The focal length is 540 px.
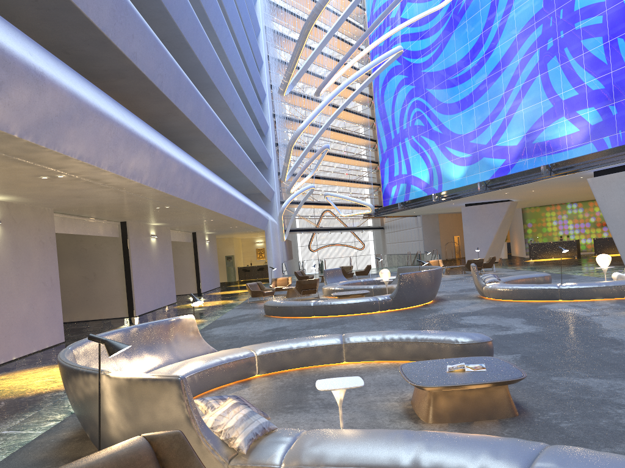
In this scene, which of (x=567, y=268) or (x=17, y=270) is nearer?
(x=17, y=270)

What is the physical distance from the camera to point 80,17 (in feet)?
34.8

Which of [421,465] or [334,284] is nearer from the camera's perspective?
[421,465]

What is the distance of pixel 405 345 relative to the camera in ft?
25.9

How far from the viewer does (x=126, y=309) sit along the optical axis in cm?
1932

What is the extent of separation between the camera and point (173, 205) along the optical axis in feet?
50.9

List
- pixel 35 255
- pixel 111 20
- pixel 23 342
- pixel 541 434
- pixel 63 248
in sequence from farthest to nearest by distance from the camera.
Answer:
pixel 63 248 → pixel 35 255 → pixel 23 342 → pixel 111 20 → pixel 541 434

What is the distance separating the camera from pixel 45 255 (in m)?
13.3

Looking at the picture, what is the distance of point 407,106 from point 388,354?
112 ft

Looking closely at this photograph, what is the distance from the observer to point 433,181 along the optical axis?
121ft

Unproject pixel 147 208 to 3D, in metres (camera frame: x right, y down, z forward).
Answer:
(-4.80, -1.29, 15.73)

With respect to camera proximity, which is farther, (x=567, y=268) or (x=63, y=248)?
(x=567, y=268)

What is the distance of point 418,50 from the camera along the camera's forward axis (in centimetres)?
3725

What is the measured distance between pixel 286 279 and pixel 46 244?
1187cm

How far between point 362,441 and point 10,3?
10229 millimetres

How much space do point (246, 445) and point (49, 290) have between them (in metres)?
11.4

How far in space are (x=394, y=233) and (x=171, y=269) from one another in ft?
125

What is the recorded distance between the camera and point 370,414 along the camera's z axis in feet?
18.7

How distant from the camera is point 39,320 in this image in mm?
12767

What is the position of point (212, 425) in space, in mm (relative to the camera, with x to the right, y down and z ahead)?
(-713, 1227, 3840)

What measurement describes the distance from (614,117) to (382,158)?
23087 millimetres

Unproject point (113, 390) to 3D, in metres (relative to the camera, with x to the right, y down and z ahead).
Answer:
(-1.48, 1.03, 4.03)

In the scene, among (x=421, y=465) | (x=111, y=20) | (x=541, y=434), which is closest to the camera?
(x=421, y=465)
